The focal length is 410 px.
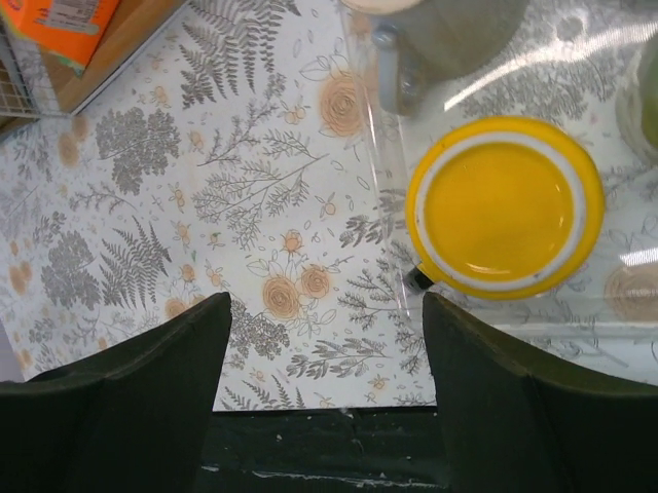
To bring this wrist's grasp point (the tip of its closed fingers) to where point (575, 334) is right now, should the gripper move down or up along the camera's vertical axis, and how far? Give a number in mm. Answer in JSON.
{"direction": "down", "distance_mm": 33}

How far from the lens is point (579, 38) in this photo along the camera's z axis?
0.699 feet

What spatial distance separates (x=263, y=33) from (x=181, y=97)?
104 millimetres

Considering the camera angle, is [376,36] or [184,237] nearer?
[376,36]

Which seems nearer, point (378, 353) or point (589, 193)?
point (589, 193)

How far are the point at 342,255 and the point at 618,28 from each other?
0.213 m

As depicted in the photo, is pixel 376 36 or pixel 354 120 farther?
pixel 354 120

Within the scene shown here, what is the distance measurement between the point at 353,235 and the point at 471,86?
129mm

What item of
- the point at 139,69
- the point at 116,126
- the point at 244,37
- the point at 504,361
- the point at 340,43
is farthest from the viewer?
the point at 116,126

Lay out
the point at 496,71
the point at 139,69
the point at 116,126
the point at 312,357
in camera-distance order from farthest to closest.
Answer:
the point at 116,126 > the point at 139,69 > the point at 312,357 > the point at 496,71

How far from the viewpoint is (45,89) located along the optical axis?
462 mm

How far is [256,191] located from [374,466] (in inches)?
10.27

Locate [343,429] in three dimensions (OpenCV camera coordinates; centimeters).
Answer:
(1.3, 16.1, 36.1)

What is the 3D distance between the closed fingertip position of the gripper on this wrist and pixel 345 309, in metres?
0.182

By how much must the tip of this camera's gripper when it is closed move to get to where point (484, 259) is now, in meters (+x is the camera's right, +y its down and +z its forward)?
(0.071, -0.015, 0.032)

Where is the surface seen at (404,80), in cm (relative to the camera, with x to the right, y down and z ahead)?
(4.2, -9.6, 22.6)

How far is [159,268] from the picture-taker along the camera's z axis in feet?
1.424

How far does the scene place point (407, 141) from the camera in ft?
0.890

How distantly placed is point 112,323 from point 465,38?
500 millimetres

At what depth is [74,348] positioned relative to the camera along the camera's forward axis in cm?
57.4

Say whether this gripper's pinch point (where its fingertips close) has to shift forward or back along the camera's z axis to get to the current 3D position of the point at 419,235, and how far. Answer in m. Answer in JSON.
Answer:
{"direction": "forward", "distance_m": 0.042}

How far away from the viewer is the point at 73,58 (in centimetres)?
37.4

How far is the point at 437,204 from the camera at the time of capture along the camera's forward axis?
18.6cm

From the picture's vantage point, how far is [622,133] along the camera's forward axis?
0.213 metres

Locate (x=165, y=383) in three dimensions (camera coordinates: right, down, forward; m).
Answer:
(-0.038, 0.031, 0.093)

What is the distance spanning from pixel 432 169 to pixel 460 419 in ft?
0.364

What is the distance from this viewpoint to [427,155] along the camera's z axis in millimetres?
185
